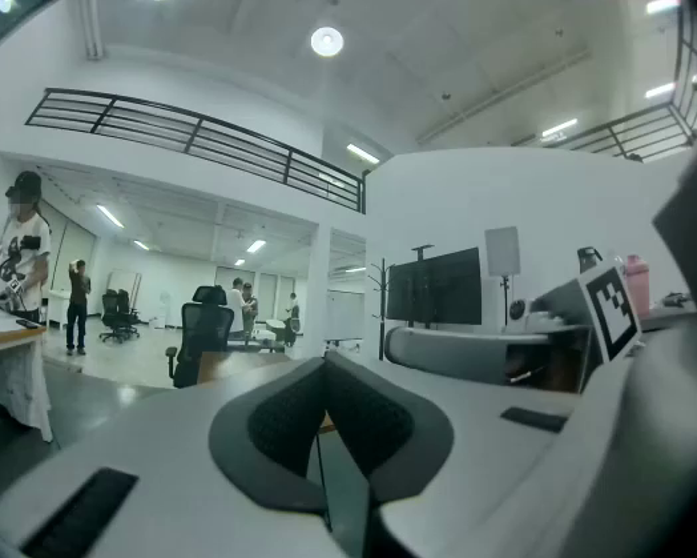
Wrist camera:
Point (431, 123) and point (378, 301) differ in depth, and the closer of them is point (378, 301).
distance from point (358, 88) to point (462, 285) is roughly 3.93 m
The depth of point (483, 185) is 1.92 m.
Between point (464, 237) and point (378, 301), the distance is 1.54 m.
